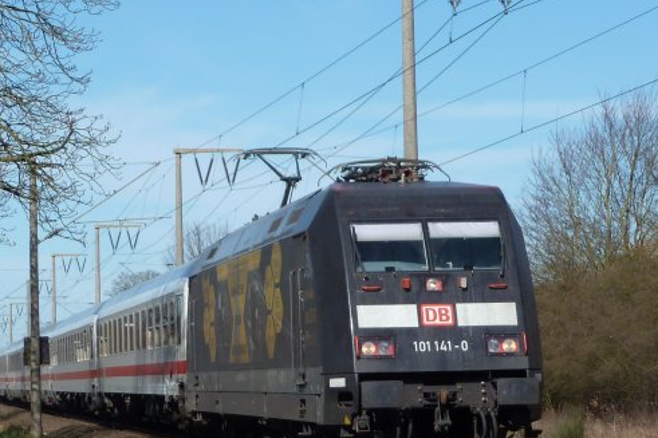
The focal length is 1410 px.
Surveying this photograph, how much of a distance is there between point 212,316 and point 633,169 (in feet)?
70.2

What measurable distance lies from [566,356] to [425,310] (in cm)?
1578

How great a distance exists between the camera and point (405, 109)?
22116 millimetres

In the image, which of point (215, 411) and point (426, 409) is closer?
point (426, 409)

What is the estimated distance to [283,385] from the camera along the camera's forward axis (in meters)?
19.1

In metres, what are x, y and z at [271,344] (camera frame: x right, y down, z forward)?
(-0.81, 1.77, 19.79)

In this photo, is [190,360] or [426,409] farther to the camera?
[190,360]

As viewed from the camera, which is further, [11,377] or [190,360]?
[11,377]

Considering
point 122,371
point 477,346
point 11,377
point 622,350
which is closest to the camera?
point 477,346

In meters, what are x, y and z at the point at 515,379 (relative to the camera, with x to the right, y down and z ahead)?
(2.17, 1.89, 16.77)

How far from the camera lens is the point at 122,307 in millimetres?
38413

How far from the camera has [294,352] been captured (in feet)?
60.2

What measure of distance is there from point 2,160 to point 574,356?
15.9m

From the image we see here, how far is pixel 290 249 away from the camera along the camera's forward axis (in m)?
18.8

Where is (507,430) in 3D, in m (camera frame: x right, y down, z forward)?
(2.12, 2.53, 17.08)

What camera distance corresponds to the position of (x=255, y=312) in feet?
68.9

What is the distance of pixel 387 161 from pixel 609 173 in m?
24.6

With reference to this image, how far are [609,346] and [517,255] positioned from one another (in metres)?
14.4

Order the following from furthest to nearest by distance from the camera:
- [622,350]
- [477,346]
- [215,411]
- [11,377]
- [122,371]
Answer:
[11,377] > [122,371] > [622,350] > [215,411] > [477,346]

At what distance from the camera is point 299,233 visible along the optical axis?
18192 millimetres

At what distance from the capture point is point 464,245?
17.2 meters

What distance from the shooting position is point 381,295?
54.7 ft

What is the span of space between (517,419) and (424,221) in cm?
261
